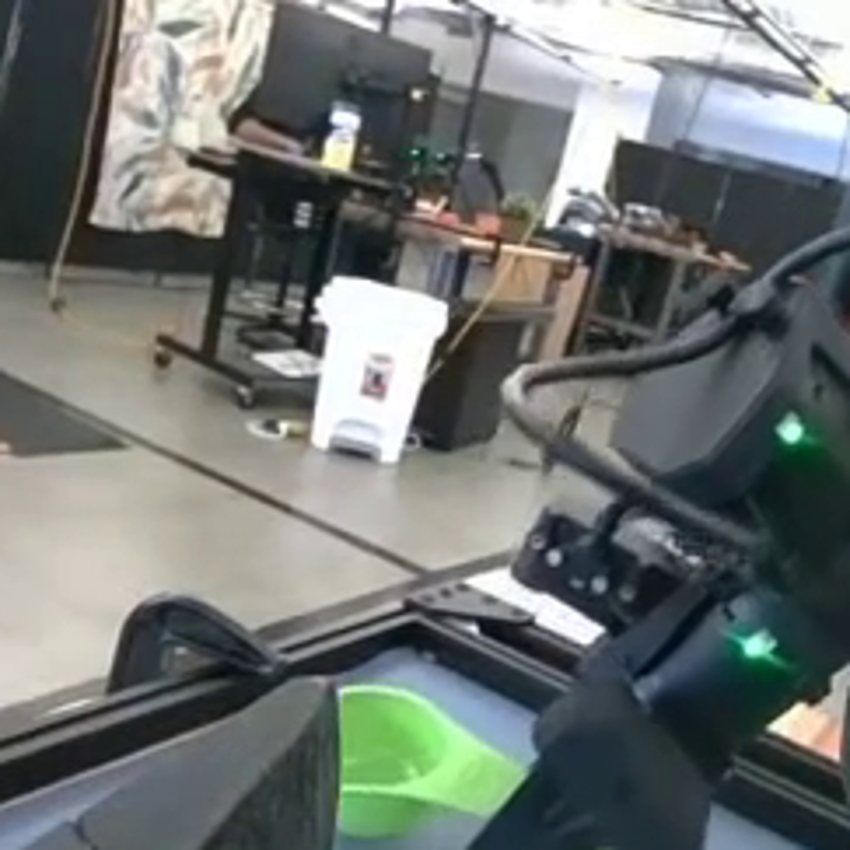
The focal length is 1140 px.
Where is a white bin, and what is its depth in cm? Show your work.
Pixel: (386, 323)
Edges: (351, 449), (386, 288)
Apparent span = √((386 - 351)² + (449 - 288)²) = 165 px
Actual span ≈ 59.9 cm
Depth = focal length × actual span / apparent span = 1140 × 59.9 / 165 = 413.9 cm
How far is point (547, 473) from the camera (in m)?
4.382
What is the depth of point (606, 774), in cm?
34.0
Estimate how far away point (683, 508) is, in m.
0.346
